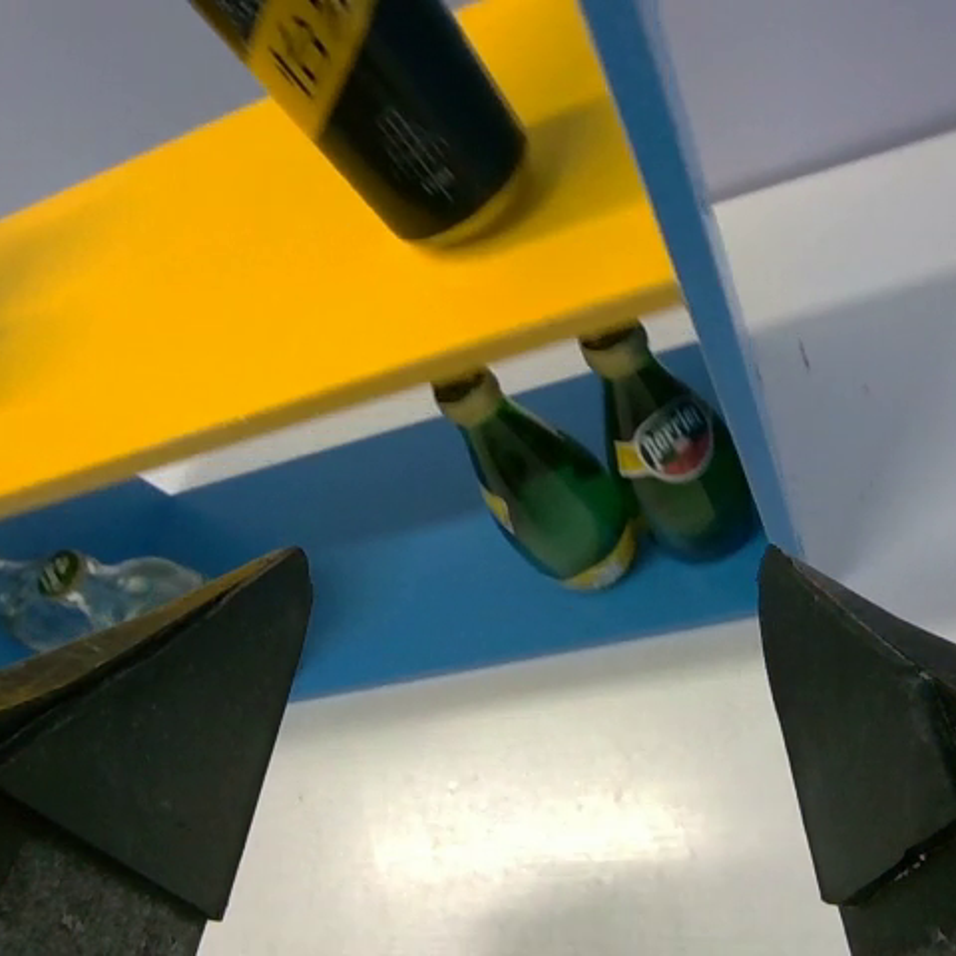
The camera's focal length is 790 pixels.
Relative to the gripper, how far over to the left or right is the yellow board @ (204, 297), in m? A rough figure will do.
Estimate: 0.14 m to the left.
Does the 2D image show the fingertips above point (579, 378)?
No.
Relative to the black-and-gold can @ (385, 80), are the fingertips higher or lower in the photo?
In the photo, the fingertips appear lower than the black-and-gold can @ (385, 80).
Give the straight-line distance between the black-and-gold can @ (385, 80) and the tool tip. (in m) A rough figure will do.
Something like 0.15 m.
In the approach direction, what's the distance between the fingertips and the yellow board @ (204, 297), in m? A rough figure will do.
0.17 m from the fingertips.
